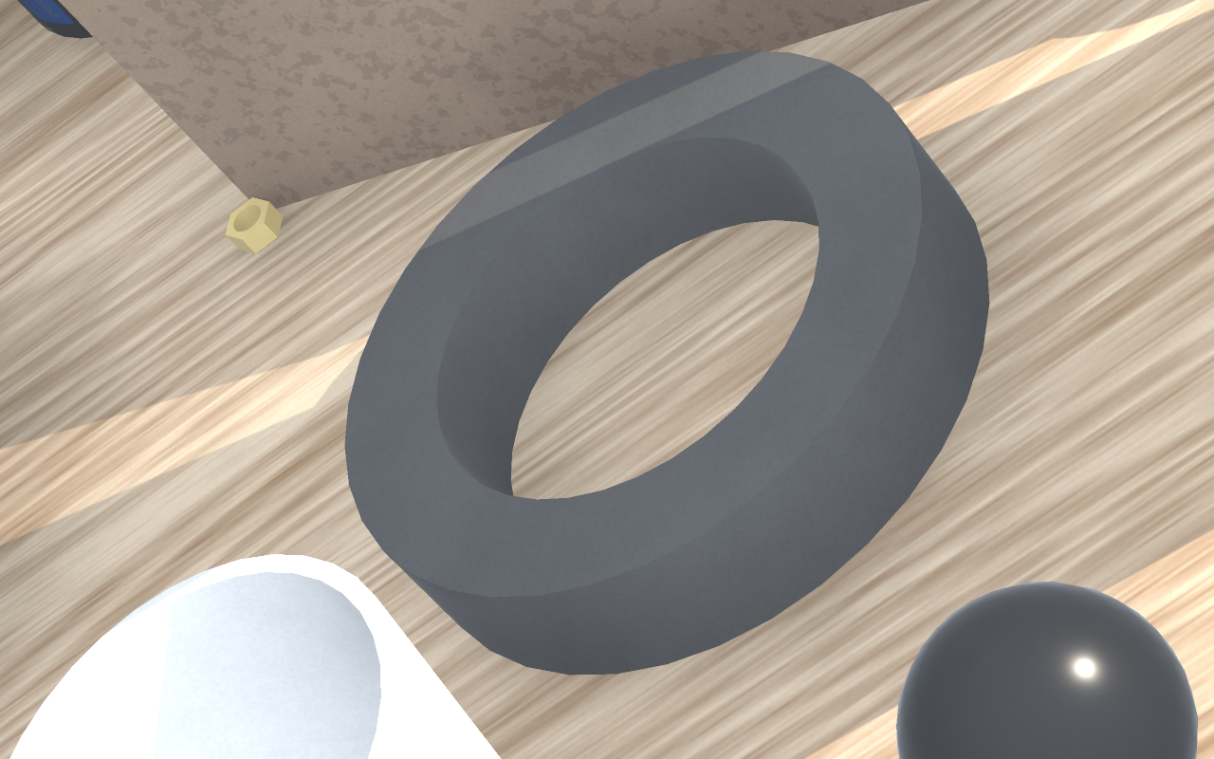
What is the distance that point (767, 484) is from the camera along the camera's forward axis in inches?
23.62

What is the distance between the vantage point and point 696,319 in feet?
2.202

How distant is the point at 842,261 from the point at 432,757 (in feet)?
0.471

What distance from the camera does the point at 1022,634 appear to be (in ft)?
1.731

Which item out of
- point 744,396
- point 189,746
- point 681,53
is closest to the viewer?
point 189,746

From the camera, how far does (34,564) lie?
2.408ft

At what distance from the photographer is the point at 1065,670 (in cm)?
52.3

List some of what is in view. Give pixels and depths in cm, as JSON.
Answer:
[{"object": "nut", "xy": [254, 225], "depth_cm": 75.3}]

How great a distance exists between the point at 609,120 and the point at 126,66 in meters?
0.109

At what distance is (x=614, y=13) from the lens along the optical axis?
703 millimetres

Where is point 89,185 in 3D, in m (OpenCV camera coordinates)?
(-0.110, -0.041, 0.803)

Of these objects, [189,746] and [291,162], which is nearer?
[189,746]

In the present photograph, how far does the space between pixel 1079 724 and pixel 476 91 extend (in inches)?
9.66

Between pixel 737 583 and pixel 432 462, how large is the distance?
0.066 meters

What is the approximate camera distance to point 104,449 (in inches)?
29.29

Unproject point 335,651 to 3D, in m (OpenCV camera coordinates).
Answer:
(-0.039, 0.039, 0.549)

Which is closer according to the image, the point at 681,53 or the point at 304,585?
the point at 304,585

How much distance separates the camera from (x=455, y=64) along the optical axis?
2.362ft
